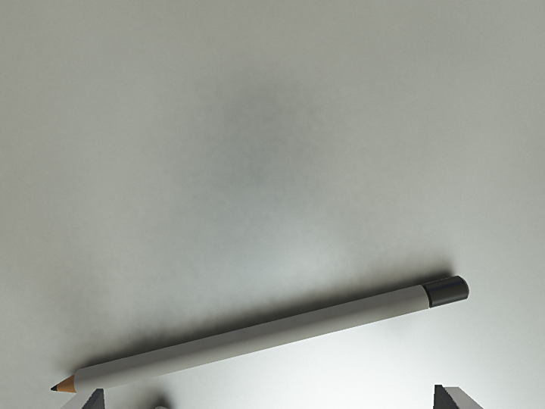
point-to-point distance the pen seen at (266, 335)–the spot at (188, 51): 0.090 meters
point-to-point distance the spot at (163, 270)–the spot at (84, 132): 0.049 meters
point-to-point distance the spot at (296, 175)–the spot at (213, 157): 0.027 meters
point-to-point distance the spot at (221, 225)–the spot at (140, 215): 0.026 meters
estimated depth of the pen seen at (266, 335): 0.121 meters
the spot at (213, 157) depth: 0.119 meters
the spot at (221, 225) depth estimate: 0.123 meters
